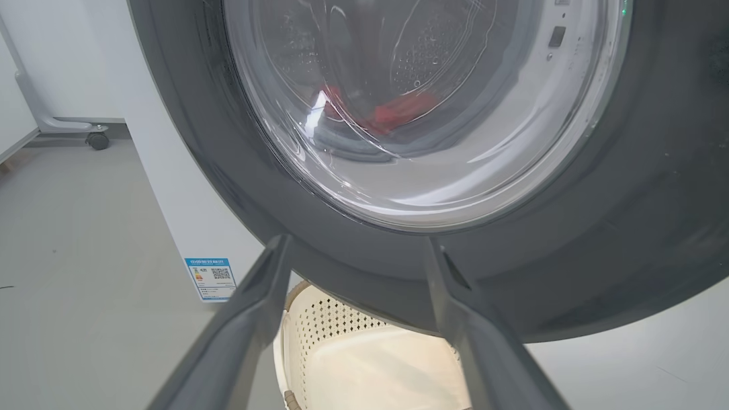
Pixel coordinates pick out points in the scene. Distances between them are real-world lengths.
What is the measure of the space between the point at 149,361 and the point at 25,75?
2.910 feet

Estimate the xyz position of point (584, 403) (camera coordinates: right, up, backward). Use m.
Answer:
(0.374, -0.336, -0.527)

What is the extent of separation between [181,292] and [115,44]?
14.61 inches

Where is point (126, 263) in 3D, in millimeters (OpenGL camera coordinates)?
(-398, -97, -537)

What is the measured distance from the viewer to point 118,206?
0.624 m

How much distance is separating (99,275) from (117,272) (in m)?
0.026

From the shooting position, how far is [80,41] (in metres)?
0.784

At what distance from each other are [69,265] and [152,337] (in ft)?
0.660

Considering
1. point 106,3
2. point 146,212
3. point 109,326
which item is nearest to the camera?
point 106,3

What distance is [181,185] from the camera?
44.2 cm

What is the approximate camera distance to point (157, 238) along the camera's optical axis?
0.588 m

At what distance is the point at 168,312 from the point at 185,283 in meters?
0.055

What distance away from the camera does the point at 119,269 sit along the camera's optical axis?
1.720 feet

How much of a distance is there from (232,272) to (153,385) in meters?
0.179

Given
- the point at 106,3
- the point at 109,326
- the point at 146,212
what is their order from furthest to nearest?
the point at 146,212, the point at 109,326, the point at 106,3

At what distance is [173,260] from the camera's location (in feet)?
1.853

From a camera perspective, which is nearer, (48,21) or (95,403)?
(95,403)

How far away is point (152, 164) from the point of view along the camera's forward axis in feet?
1.370

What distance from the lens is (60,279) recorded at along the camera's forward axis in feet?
1.599

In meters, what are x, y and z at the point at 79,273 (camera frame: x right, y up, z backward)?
(-0.453, -0.110, -0.503)

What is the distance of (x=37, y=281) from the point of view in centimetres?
47.6

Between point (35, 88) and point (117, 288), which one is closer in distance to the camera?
point (117, 288)
